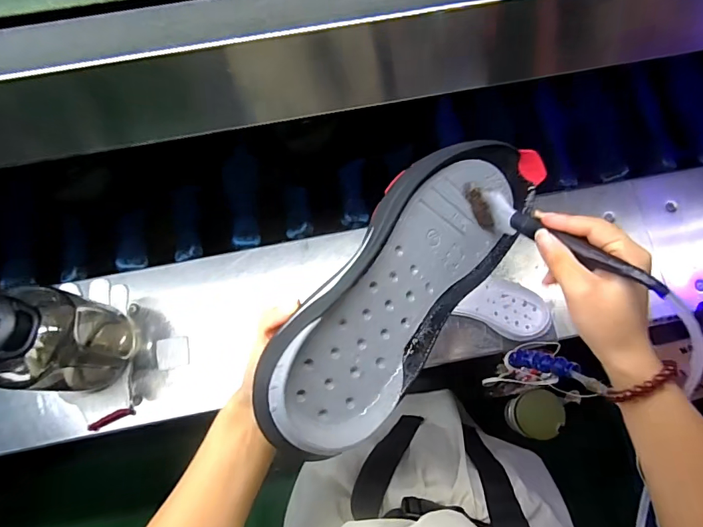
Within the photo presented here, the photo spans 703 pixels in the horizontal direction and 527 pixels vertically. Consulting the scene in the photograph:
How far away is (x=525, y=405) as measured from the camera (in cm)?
60.7

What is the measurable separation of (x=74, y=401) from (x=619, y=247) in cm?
63.7

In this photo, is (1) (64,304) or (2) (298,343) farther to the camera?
(1) (64,304)

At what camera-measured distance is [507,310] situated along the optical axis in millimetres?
606

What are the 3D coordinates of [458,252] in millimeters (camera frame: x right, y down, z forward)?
(90, -9, 366)

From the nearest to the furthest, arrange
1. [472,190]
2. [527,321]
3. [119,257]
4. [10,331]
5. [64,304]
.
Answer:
[472,190] < [10,331] < [64,304] < [527,321] < [119,257]

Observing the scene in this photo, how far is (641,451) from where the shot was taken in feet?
0.965

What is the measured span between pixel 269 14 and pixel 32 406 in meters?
0.558

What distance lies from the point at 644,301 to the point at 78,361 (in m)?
0.635

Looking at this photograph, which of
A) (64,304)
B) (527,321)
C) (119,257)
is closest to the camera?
(64,304)

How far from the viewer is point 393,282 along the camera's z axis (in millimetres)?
329

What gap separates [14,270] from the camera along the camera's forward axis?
68.9 centimetres

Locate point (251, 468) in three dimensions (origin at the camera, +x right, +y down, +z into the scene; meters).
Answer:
(-0.072, 0.150, 0.327)

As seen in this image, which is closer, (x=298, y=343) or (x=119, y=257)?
(x=298, y=343)

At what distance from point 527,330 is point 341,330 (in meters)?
0.383

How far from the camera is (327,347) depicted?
30.3 centimetres

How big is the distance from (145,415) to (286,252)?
286mm

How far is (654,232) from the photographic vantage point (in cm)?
65.2

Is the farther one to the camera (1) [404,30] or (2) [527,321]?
(1) [404,30]

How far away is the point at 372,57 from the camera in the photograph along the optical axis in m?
0.686

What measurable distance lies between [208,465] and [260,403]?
0.084 meters

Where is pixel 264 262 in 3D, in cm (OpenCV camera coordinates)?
(-12.3, 0.0, 66.7)

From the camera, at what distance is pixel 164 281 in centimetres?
64.8
